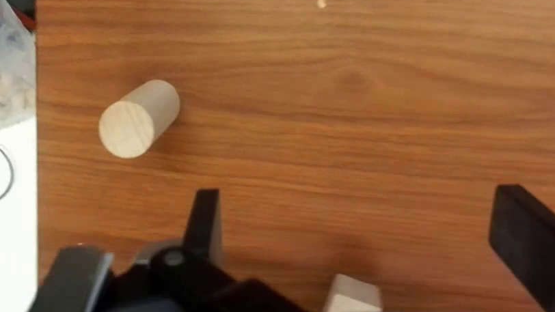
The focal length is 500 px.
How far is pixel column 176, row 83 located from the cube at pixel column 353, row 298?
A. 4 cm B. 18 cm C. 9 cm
B
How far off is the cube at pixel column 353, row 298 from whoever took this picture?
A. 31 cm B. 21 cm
A
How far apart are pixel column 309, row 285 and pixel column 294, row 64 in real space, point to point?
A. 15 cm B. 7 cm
A
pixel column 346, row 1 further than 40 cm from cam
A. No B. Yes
A
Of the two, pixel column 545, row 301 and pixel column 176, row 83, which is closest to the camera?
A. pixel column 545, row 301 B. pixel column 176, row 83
A
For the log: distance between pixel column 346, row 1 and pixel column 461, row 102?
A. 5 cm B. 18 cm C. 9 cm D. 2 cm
C
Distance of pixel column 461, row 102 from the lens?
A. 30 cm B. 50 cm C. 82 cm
A
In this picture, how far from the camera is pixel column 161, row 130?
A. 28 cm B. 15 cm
A
